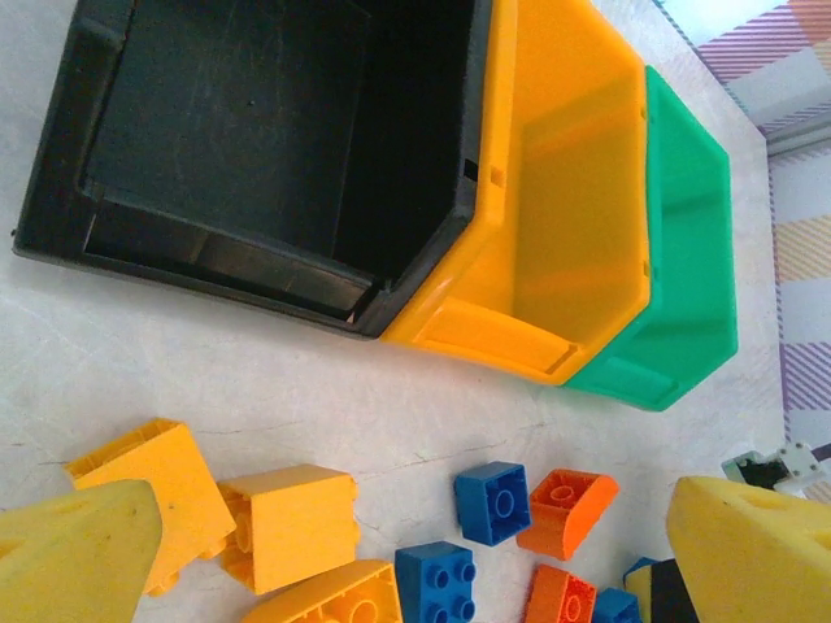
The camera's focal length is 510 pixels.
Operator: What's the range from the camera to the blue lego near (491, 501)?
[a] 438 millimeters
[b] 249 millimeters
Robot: b
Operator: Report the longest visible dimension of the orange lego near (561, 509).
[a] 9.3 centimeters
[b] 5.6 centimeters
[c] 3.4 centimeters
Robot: b
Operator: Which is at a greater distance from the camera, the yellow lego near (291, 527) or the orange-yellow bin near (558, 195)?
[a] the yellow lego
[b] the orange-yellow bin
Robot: b
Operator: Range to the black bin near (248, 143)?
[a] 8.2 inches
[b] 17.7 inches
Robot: a
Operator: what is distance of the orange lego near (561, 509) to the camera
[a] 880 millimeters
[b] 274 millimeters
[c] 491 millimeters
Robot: b
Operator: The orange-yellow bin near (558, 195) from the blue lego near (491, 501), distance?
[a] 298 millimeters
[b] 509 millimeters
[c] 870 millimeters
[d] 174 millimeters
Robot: d
